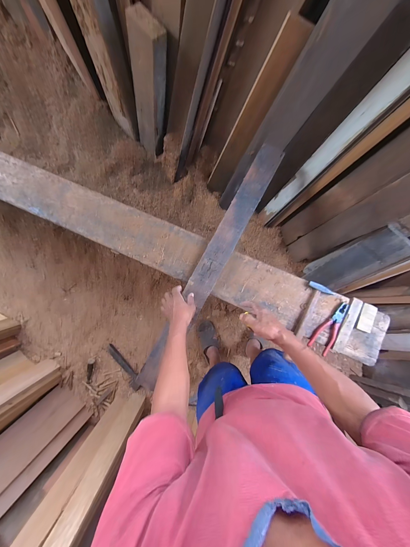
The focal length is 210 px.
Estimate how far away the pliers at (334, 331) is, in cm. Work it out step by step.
Opposite edges: (346, 302), (322, 356)
True span across the view: about 20.4 cm
Span in the image = sqrt((346 - 322)^2 + (356 - 302)^2) = 59 px
Distance = focal length * true span / span in the image = 210 * 20.4 / 59 = 72.6 cm
